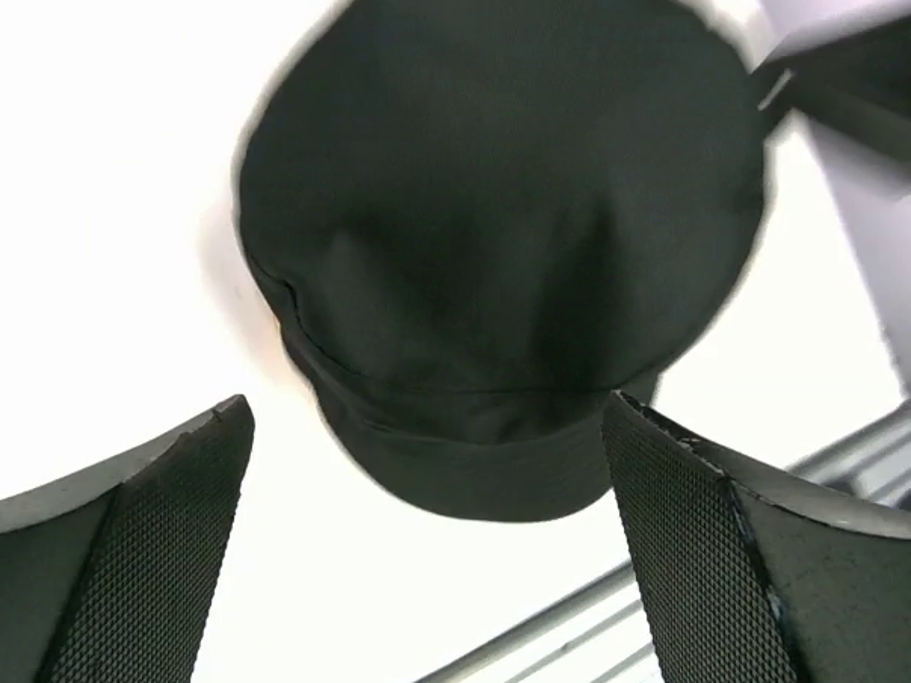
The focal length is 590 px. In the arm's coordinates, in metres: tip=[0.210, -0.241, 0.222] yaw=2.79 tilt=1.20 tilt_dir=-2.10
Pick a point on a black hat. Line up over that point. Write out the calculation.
Black hat: pixel (446, 318)
Spot straight below the gripper: (277, 466)
Error right in the picture ≈ 0.018 m
Error up in the picture ≈ 0.033 m
Picture right, in the arm's axes = (cos(yaw), sin(yaw)) = (cos(2.79), sin(2.79)) = (-0.939, 0.344)
Picture up, in the arm's axes = (-sin(yaw), cos(yaw)) = (-0.344, -0.939)
Move = error right · picture right + error up · picture up = 0.018 · (-0.939, 0.344) + 0.033 · (-0.344, -0.939) = (-0.028, -0.025) m
Goal = tip + move = (0.210, -0.241) + (-0.028, -0.025) = (0.182, -0.266) m
Distance to move = √((-0.028)² + (-0.025)²) = 0.038 m
Lined up already (within 0.02 m)? 0.038 ≥ 0.02, so no
